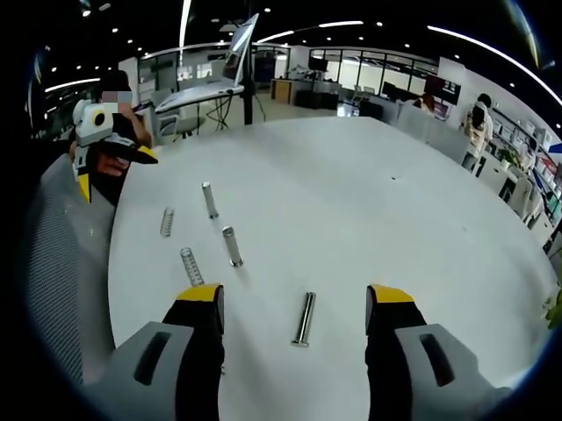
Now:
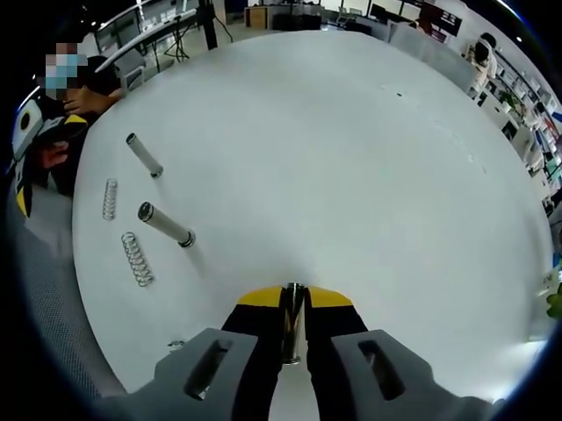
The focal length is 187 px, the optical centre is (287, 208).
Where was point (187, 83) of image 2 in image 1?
[232, 152]
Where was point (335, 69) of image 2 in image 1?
[346, 158]
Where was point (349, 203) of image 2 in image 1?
[347, 254]
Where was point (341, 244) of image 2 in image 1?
[341, 277]
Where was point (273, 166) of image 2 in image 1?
[300, 227]
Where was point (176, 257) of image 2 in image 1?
[226, 273]
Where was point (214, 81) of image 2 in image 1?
[255, 156]
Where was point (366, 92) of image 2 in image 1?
[368, 178]
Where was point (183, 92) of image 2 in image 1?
[231, 159]
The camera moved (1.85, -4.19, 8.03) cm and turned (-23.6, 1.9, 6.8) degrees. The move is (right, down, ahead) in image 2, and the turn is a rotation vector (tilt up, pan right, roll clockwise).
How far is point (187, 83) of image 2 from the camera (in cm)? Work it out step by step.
In image 1: (232, 152)
Lens distortion: too large to triangulate
Estimated depth ≈ 25.9 cm
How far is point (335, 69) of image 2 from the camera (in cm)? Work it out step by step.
In image 1: (346, 158)
Lens distortion: too large to triangulate
Estimated depth ≈ 27.6 cm
